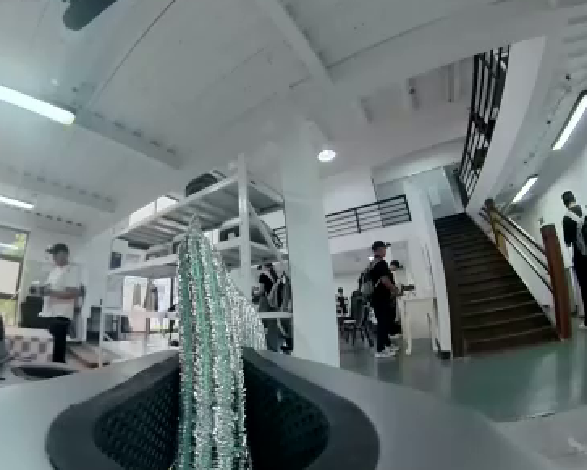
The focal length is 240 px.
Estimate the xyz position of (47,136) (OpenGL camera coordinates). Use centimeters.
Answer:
(-276.8, 121.3, -177.8)

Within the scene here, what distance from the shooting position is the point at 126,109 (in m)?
1.850

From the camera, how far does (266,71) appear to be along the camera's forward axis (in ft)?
6.169

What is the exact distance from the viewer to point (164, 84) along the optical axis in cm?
173.8

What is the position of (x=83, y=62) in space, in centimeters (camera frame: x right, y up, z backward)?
(-159.3, 147.2, -123.7)

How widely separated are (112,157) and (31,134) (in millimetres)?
1085

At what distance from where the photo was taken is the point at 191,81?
179.8cm

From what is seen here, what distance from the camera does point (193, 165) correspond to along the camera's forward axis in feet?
8.655

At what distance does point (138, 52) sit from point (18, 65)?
1.148 m

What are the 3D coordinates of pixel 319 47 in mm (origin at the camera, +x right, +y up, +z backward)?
(293, 1472, -1727)

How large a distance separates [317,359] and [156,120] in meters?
2.600

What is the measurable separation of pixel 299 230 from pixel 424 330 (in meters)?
3.665

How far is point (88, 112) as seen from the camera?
1.701 metres

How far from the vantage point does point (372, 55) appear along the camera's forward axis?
70.29 inches

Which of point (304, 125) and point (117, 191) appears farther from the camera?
point (117, 191)

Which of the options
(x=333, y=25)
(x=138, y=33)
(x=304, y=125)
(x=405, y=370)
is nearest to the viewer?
(x=138, y=33)

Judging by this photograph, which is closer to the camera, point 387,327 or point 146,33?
point 146,33

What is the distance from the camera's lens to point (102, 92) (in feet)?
5.190

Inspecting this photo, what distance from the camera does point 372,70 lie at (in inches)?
70.75

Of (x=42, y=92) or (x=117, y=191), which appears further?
(x=117, y=191)

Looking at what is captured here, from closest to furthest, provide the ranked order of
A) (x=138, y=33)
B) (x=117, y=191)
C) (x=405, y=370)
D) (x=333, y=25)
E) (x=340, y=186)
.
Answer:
1. (x=138, y=33)
2. (x=333, y=25)
3. (x=405, y=370)
4. (x=117, y=191)
5. (x=340, y=186)

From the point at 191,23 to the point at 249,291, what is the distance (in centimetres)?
187.7

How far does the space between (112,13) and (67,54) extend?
56.7 cm
